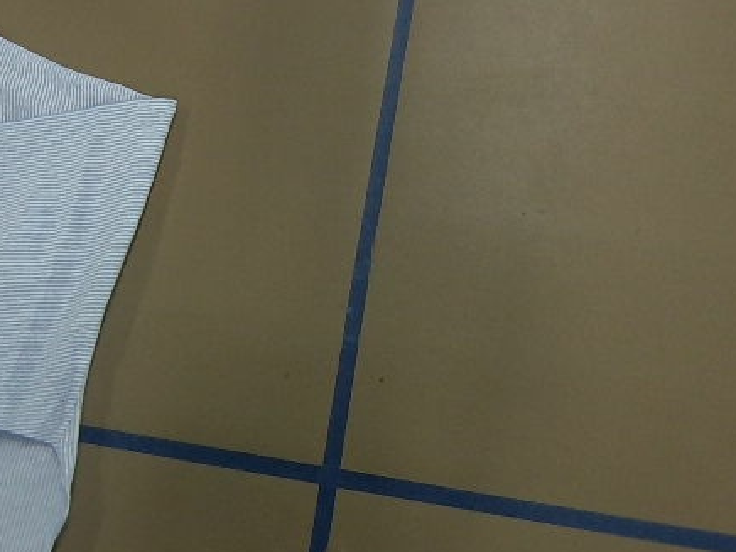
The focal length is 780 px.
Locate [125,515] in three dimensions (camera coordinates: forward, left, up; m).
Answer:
(0.439, 0.137, -0.135)

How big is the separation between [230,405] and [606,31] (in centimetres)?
32.7

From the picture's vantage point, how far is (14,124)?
49.5cm

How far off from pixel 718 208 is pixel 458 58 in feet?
0.584

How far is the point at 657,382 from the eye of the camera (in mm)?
445

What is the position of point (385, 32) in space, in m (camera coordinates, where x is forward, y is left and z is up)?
(0.500, -0.012, 0.157)

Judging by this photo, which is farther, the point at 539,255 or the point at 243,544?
the point at 539,255

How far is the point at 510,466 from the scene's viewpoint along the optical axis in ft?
1.436

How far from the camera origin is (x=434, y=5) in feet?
1.649

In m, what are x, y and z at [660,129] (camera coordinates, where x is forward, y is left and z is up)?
(0.478, -0.176, 0.089)

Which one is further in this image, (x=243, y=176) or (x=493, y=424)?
(x=243, y=176)

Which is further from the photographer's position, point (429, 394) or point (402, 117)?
point (402, 117)

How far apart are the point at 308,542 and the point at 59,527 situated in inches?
5.52

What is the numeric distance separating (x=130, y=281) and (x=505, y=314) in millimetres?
225

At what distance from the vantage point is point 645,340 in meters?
0.450

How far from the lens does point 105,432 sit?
0.450 m

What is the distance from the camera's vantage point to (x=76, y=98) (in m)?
0.498

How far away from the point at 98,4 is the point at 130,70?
5.7 cm

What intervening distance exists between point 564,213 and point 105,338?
284 mm

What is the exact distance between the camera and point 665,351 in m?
0.448

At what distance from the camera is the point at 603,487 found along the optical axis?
1.424ft
